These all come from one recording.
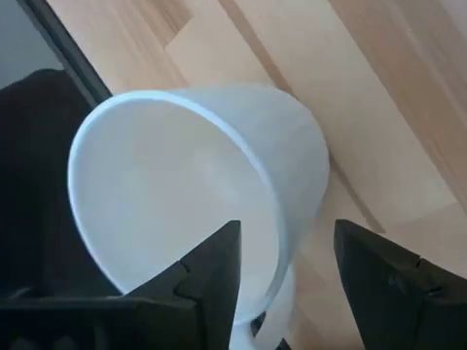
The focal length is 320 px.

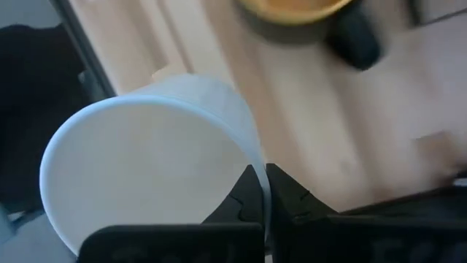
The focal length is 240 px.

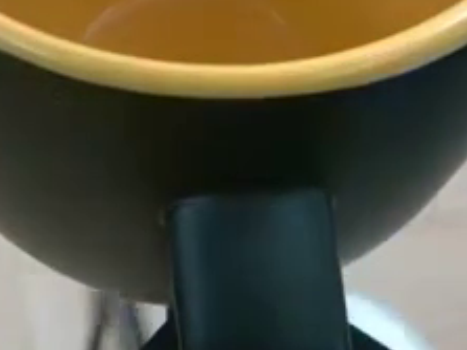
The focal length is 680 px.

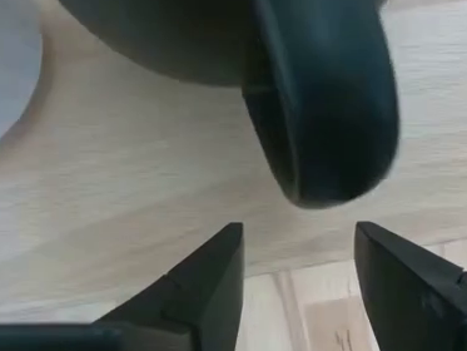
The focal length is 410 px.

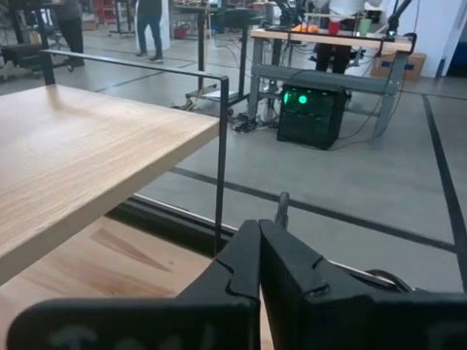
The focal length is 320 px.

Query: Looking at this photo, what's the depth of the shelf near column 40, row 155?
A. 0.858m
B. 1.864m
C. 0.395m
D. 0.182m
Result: D
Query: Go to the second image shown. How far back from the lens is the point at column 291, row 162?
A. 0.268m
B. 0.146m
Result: A
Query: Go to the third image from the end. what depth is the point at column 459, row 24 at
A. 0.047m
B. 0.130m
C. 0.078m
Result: C
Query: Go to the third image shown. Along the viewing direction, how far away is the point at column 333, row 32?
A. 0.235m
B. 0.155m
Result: B
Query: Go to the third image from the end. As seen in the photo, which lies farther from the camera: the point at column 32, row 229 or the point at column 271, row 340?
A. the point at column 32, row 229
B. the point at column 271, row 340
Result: A
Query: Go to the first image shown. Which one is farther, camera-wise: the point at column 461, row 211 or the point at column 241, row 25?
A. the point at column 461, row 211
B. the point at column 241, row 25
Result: B
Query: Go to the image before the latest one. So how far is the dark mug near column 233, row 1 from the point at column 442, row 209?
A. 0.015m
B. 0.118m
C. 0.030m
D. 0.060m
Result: B
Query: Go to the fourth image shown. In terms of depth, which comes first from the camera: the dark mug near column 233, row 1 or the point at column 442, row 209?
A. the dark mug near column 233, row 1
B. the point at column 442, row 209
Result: A
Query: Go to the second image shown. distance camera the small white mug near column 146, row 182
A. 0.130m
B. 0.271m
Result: A
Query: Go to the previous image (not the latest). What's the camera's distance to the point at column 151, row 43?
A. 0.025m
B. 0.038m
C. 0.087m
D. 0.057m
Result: C
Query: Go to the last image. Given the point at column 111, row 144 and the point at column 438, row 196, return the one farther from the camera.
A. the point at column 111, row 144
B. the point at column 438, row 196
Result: B
